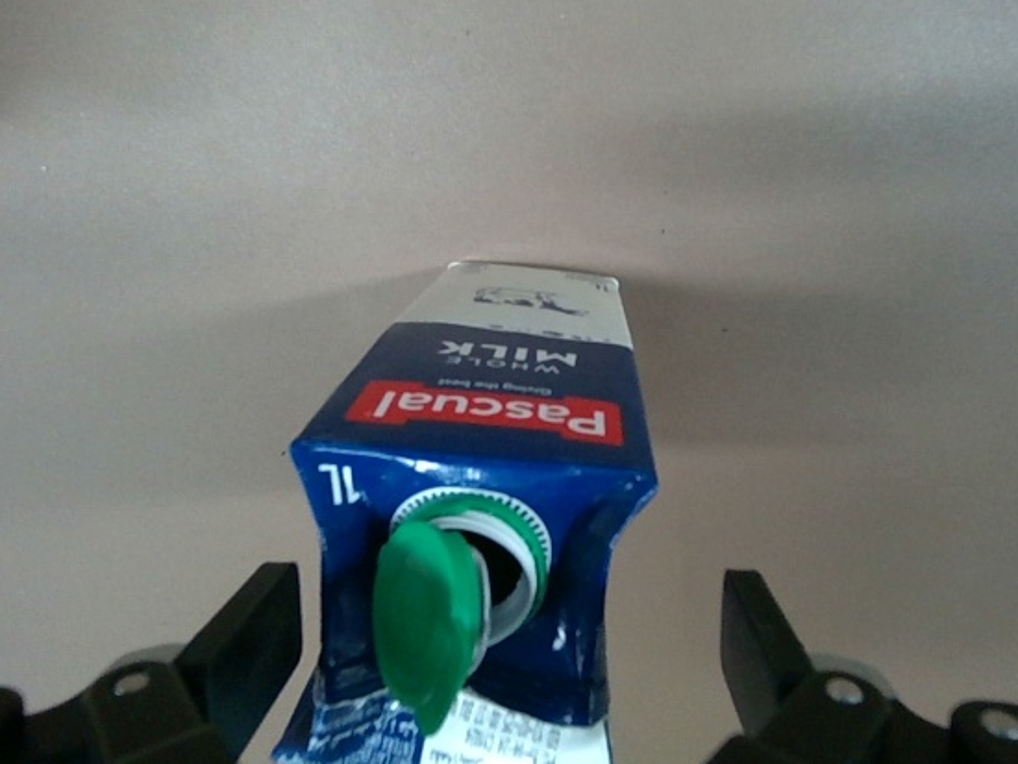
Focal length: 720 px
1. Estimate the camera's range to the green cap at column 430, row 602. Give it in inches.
I'd say 4.8 in.
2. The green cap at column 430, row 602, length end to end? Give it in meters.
0.038 m, roughly.
